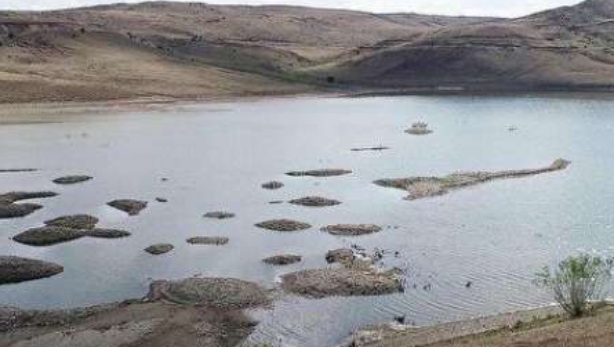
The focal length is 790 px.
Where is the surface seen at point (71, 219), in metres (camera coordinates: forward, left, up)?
(35.70, 10.75, -2.08)

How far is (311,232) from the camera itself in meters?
34.1

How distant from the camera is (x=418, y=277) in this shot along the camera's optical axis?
2750cm

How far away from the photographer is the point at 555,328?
1670 centimetres

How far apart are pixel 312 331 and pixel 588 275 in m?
7.93

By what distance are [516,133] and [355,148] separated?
16305 millimetres

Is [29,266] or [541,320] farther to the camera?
[29,266]

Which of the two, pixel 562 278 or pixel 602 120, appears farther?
pixel 602 120

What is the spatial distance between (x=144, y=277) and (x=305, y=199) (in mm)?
13747

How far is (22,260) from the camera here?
95.4ft

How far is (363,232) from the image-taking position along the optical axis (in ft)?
111

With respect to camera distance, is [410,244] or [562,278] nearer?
[562,278]

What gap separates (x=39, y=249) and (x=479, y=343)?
2115 centimetres

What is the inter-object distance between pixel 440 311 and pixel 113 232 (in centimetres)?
1607

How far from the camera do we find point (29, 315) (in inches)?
934

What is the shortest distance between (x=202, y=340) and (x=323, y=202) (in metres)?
18.9

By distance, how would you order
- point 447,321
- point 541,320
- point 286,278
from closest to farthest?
point 541,320 < point 447,321 < point 286,278

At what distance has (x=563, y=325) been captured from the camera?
1686 centimetres

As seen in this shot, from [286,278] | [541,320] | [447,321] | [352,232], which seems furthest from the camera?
[352,232]

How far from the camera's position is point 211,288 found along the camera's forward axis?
85.3 ft

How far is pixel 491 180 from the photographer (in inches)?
1803

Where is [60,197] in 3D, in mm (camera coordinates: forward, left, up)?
(41600, 13109, -1252)

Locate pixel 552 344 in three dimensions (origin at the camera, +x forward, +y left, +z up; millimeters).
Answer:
(14699, -4599, -3206)
